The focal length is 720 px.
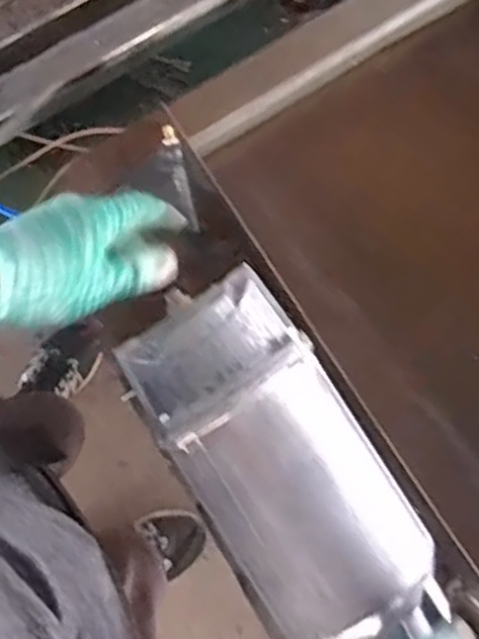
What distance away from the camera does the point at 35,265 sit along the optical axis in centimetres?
43.0

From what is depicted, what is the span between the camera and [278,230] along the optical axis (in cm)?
112.0

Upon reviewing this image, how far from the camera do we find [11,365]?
1.366 metres

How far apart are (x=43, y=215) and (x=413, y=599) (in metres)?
0.342

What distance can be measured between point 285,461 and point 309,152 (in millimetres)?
656

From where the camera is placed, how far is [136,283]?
0.476 m

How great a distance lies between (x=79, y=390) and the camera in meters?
1.372

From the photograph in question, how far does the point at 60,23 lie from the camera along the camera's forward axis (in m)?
0.638

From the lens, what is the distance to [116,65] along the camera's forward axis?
2.158ft

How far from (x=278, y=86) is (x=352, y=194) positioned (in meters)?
0.436

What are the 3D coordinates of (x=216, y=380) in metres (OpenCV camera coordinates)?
(-0.017, 0.037, 0.500)

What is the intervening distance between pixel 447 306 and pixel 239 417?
63.4 cm

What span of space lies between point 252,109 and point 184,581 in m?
0.981

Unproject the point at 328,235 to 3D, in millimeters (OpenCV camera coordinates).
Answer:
(134, -134, 1125)

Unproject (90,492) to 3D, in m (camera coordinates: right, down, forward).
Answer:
(-0.276, 0.303, 1.363)

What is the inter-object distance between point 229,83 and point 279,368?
294 millimetres

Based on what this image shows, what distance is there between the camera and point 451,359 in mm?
1049

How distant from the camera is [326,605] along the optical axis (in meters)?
0.513
